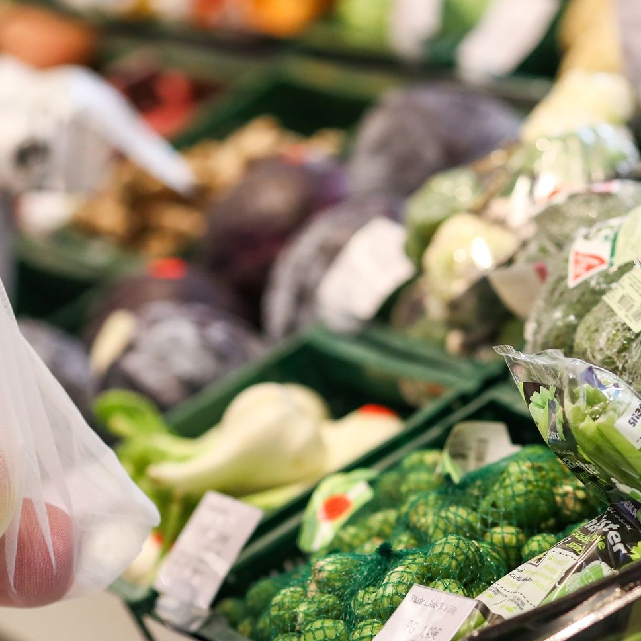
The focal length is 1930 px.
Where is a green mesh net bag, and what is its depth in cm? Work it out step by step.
Position in the image: (428, 557)
Opposite edges: (255, 639), (577, 479)
Apparent span = sqrt((577 - 255)**2 + (639 - 479)**2) = 360 px
Physical span ~ 23.4 cm
Distance = focal length * physical span / apparent span = 1930 * 23.4 / 360 = 125.5 cm
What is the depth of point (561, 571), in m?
1.165
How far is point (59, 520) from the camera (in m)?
1.214
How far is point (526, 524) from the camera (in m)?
1.256
